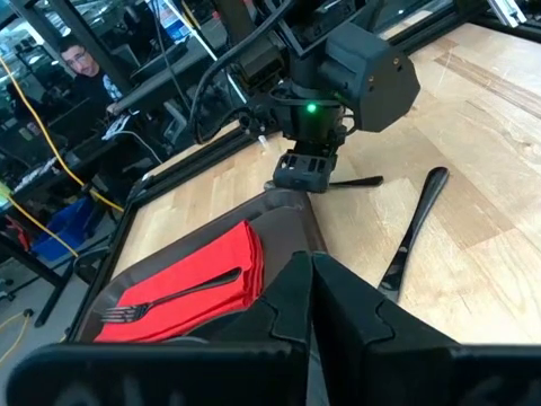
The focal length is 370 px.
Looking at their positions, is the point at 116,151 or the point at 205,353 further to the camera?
the point at 116,151

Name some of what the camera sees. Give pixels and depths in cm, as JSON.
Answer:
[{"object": "fork", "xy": [168, 296], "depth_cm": 47.2}]

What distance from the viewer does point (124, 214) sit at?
0.766 metres

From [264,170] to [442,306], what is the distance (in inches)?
15.43

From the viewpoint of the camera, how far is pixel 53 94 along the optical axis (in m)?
3.369

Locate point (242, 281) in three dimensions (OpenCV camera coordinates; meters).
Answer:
(-0.029, 0.084, 0.391)

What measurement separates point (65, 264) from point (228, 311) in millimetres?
3302

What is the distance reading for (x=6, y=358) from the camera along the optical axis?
8.350 feet

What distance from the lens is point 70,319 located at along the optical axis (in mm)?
2473

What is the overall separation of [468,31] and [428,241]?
0.464m

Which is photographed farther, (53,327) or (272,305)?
(53,327)

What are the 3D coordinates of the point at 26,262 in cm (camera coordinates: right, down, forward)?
(-189.4, 45.9, 284.4)

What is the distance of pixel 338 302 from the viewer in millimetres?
73

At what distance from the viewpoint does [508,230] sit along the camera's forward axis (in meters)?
0.295

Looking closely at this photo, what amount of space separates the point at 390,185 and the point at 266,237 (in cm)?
16.3

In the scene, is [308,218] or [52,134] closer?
[308,218]

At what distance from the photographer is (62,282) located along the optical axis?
291.3 cm

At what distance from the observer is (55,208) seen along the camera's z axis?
3516mm
